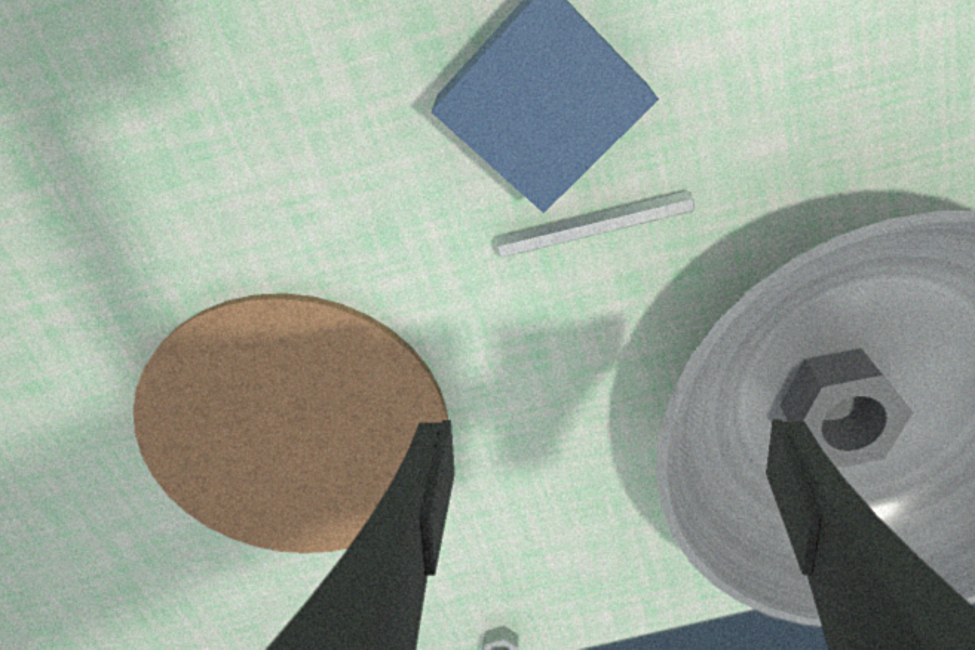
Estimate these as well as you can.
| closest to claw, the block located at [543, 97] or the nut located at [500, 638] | block |
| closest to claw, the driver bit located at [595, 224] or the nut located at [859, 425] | driver bit |
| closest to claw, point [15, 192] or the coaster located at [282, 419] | coaster located at [282, 419] |
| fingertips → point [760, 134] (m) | 0.11 |
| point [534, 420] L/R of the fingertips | left |
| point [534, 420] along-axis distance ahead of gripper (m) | 0.08 |
